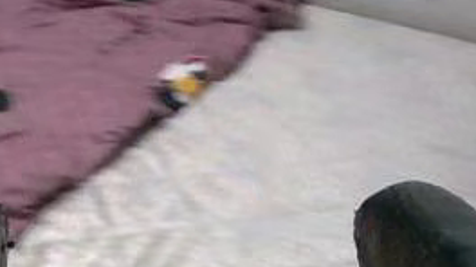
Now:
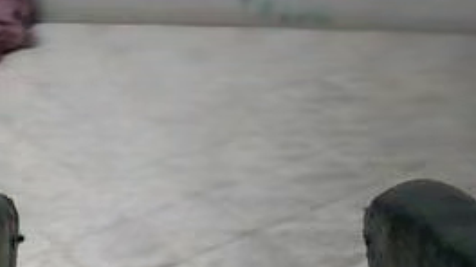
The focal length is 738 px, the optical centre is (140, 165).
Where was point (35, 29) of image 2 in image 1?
[303, 11]
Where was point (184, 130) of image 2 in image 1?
[468, 167]
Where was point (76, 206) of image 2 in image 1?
[344, 225]
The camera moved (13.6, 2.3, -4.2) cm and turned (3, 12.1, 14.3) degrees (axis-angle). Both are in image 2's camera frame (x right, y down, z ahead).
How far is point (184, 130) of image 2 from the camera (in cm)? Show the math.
Same point in image 1: (468, 167)
Lens distortion: small
Without the rotation = (468, 167) rotated by (-3, -12.1, -14.3) degrees = (292, 147)
Shift in x = 292 − 184 = 108 px
Pixels from centre = 292 − 140 = 152 px
Depth = (focal length × move right − pixels from centre × move ahead) ÷ shift = (738 × 13.6 − 152 × (-4.2)) ÷ 108 = (10036.8 − (-638.4)) ÷ 108 = 10675.2 ÷ 108 = 98.8 cm
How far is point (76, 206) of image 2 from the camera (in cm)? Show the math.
Same point in image 1: (344, 225)
Lens distortion: small
Without the rotation = (344, 225) rotated by (-3, -12.1, -14.3) degrees = (198, 229)
Shift in x = 198 − 76 = 122 px
Pixels from centre = 198 − 140 = 58 px
Depth = (focal length × move right − pixels from centre × move ahead) ÷ shift = (738 × 13.6 − 58 × (-4.2)) ÷ 122 = (10036.8 − (-243.6)) ÷ 122 = 10280.4 ÷ 122 = 84.3 cm
